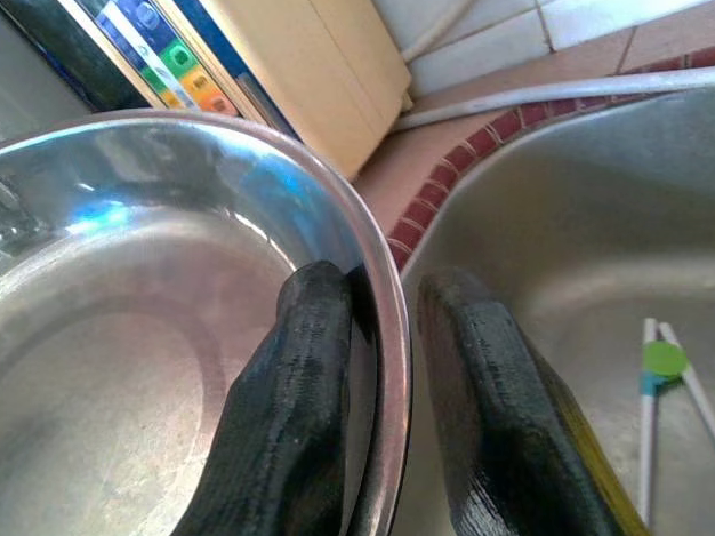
Which one is more distant from the lens: the bowl at column 118, row 334 or the surface at column 619, row 21? the surface at column 619, row 21
Given 14 inches, is the surface at column 657, row 457 nearer the camera than that? (Y/N) Y
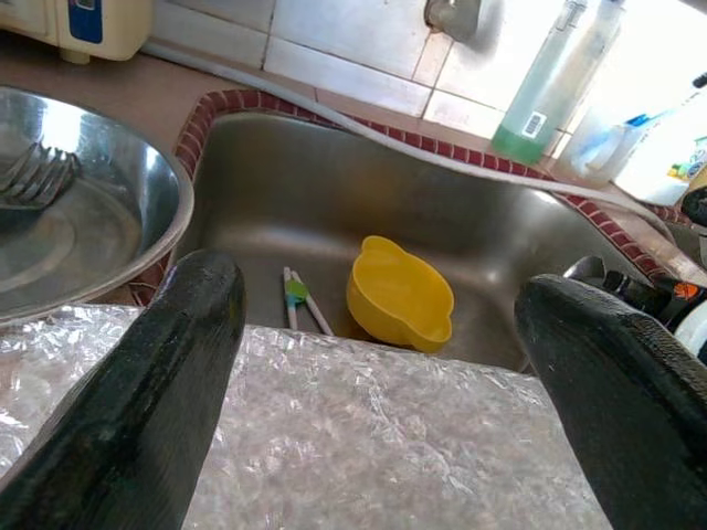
Which one is more distant from the lens: the fork at column 39, row 177 or the training chopsticks at column 298, row 300? the training chopsticks
Given 9 inches, is the surface at column 658, row 233 nearer the camera than that? (Y/N) N
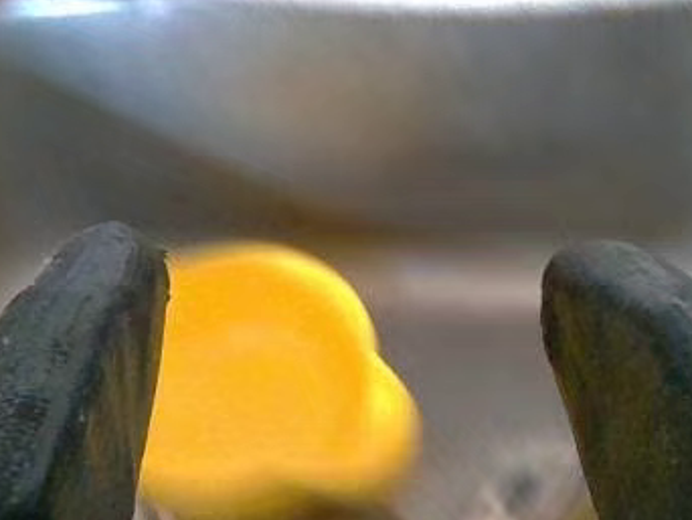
Which one is more distant from the lens: the surface at column 342, row 361 or the surface at column 375, row 274? the surface at column 375, row 274
Given 5 inches, is the yellow lid at column 264, row 387 nearer the camera than that? (Y/N) N
